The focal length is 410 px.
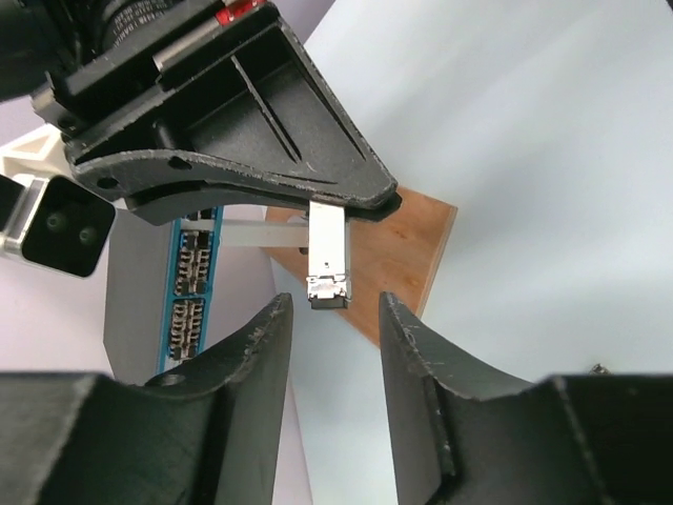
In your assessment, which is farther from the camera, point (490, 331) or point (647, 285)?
point (490, 331)

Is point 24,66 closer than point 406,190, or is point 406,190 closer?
point 24,66

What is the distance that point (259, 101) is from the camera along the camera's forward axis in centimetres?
16.8

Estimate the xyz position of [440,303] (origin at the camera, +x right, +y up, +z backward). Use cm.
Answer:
(12.2, -5.8, -50.2)

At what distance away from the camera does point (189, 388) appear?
70 millimetres

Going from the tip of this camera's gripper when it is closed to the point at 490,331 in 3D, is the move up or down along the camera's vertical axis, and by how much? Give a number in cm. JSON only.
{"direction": "down", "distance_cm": 6.6}

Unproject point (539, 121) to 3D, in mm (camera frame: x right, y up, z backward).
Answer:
(203, 136, -413)

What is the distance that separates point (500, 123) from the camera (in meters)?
0.447

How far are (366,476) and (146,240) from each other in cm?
44.9

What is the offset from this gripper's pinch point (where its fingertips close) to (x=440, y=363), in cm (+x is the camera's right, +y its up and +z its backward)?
(2.3, -0.5, 6.4)

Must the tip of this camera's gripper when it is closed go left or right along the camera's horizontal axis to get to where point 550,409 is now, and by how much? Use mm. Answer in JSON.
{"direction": "right", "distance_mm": 21}

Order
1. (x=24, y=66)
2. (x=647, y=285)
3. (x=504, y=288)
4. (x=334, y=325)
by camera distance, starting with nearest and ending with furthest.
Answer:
1. (x=24, y=66)
2. (x=647, y=285)
3. (x=504, y=288)
4. (x=334, y=325)

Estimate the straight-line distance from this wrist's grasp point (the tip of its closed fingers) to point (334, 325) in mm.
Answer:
520

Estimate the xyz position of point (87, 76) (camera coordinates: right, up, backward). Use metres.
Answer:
(-0.098, 0.070, -0.158)

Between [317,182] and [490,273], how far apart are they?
1.129 ft

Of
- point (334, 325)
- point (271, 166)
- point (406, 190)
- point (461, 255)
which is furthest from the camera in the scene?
point (334, 325)

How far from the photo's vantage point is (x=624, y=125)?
35.6 centimetres

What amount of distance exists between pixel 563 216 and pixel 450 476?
1.282 ft

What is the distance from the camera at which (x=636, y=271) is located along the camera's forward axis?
0.346 m

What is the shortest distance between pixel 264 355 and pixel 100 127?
0.127 m

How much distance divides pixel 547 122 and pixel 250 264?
585 mm

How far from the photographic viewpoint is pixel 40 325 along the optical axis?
59.1 cm

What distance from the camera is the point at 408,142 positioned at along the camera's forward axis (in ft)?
1.803

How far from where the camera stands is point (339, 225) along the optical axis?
0.156 metres

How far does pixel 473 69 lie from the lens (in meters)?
0.475

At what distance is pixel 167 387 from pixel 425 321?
0.473m

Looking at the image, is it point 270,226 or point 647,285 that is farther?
point 270,226
